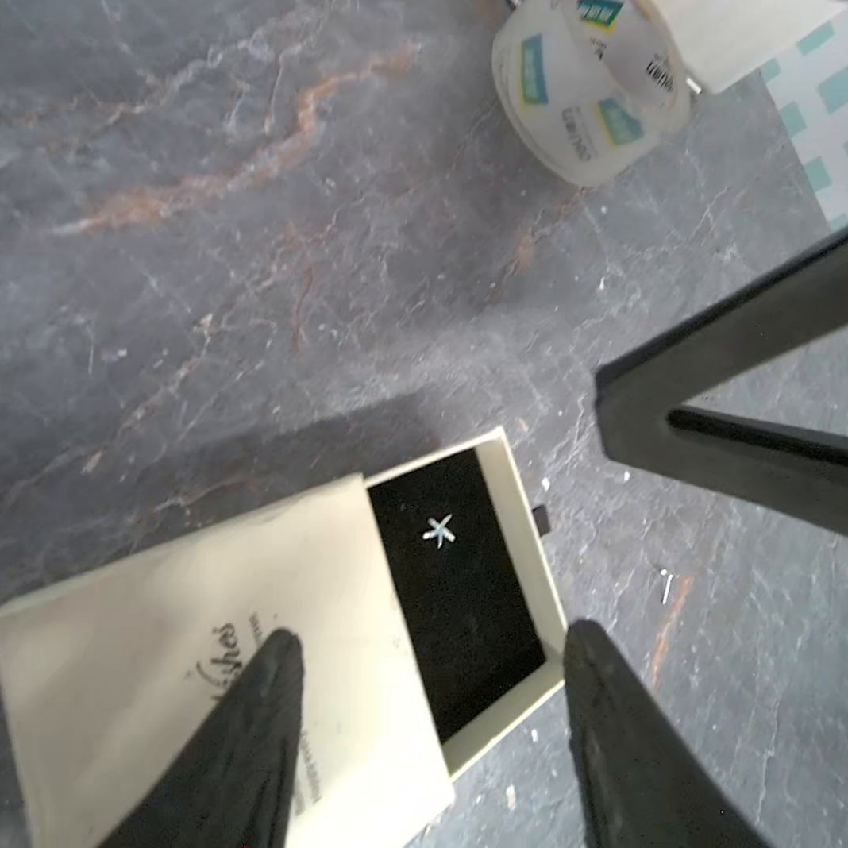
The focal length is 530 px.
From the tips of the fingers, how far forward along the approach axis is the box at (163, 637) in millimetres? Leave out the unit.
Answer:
11
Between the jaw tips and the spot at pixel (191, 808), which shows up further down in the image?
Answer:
the spot at pixel (191, 808)
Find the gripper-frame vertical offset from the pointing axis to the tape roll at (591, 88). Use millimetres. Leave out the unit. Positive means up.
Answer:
80
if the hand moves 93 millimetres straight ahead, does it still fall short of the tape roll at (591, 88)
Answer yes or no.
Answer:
yes
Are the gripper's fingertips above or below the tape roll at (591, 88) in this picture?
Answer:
below
